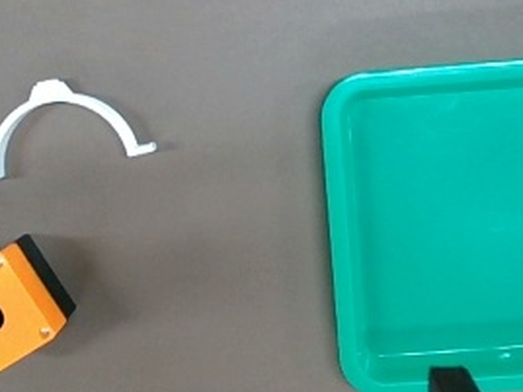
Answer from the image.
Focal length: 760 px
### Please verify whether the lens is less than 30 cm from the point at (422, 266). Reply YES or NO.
NO.

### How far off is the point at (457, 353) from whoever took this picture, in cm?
Roughly 63.9 cm.

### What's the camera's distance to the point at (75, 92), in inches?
That's 23.6 in.

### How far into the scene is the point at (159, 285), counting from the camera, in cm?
I'd say 64.0 cm.

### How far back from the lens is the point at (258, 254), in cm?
Roughly 63.2 cm from the viewpoint.

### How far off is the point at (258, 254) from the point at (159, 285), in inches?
My estimate is 3.4 in.

